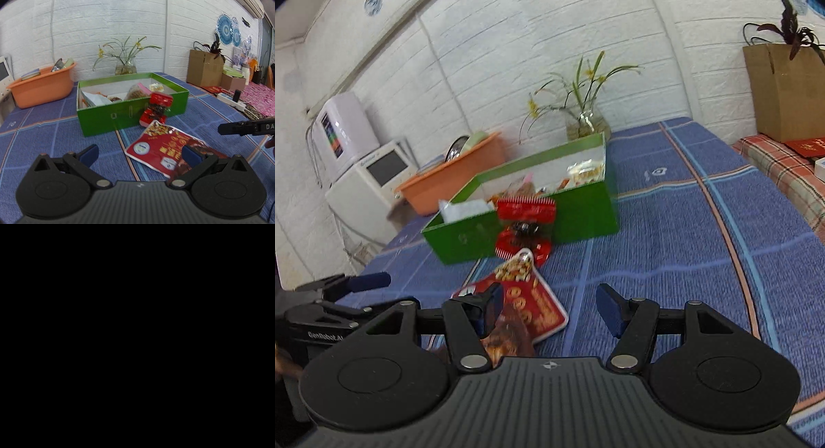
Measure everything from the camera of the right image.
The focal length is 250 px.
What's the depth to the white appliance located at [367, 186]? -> Around 0.701 meters.
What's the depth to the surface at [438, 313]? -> Around 0.085 meters.
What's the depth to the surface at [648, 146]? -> Around 0.495 meters.
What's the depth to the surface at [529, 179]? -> Around 0.356 meters.
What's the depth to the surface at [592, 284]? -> Around 0.238 meters.
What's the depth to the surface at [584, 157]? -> Around 0.454 meters.
